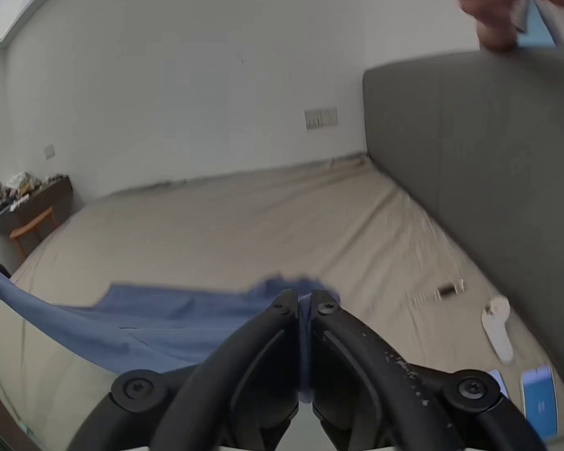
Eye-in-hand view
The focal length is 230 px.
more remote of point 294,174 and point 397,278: point 294,174
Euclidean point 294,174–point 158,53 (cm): 108
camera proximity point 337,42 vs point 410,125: point 410,125
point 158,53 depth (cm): 98
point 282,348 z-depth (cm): 8
